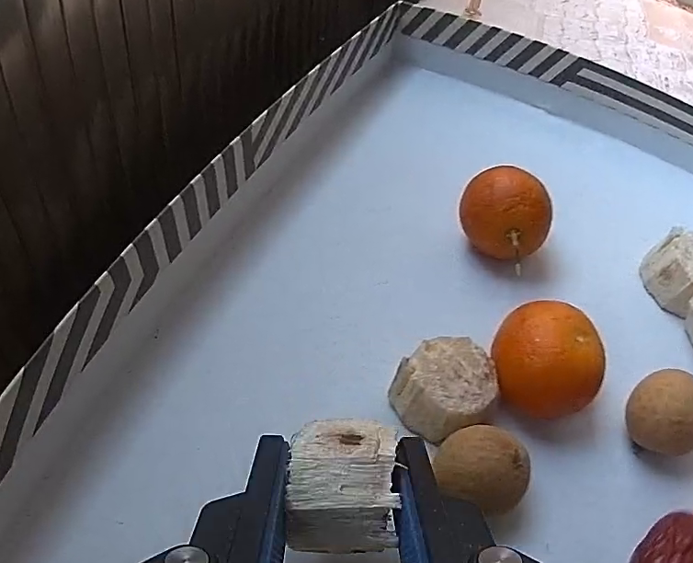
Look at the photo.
| the point at (38, 373) observed depth | 118 mm |
| farther from camera (the point at (484, 322) vs the point at (235, 531)) | the point at (484, 322) |
| the point at (9, 237) observed depth | 247 mm |
| spatial distance the point at (484, 322) to the point at (193, 310) | 93 mm |
